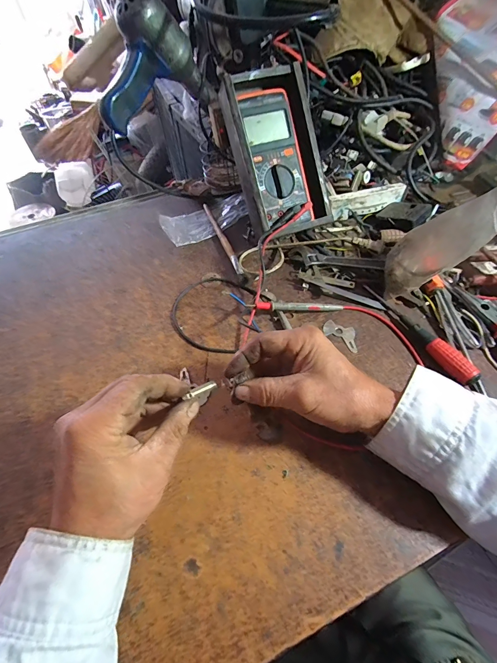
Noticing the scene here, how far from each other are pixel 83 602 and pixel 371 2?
84.9cm

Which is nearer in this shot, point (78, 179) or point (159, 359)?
point (159, 359)

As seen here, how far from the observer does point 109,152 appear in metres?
1.706

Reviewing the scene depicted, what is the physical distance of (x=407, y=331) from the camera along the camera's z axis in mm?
392

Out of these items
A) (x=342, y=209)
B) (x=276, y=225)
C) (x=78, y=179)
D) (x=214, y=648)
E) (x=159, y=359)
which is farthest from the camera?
(x=78, y=179)

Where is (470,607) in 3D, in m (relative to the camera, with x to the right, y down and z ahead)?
(0.599, 0.747, 0.875)

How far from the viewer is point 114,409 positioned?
21.3cm

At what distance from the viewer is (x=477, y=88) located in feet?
1.707

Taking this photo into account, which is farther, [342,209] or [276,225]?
[342,209]

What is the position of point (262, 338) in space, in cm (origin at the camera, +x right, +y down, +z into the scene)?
(1.2, 0.6, 29.0)

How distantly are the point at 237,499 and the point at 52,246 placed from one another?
0.448m

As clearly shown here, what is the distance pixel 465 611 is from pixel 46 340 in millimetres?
1219

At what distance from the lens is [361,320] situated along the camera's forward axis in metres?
0.409

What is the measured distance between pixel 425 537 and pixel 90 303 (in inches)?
17.40

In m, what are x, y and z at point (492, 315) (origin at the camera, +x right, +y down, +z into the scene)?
(0.290, -0.019, 0.386)

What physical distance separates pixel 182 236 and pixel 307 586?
445 mm

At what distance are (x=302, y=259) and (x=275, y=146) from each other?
156mm

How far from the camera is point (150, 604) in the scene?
0.250 meters

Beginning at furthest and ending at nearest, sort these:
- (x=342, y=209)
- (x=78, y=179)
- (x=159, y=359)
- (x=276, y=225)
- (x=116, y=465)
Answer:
(x=78, y=179), (x=342, y=209), (x=276, y=225), (x=159, y=359), (x=116, y=465)

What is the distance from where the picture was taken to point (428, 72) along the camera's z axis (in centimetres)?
57.8

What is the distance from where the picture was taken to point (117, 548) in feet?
0.672

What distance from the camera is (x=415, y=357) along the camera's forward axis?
1.238 ft

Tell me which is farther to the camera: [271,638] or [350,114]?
[350,114]
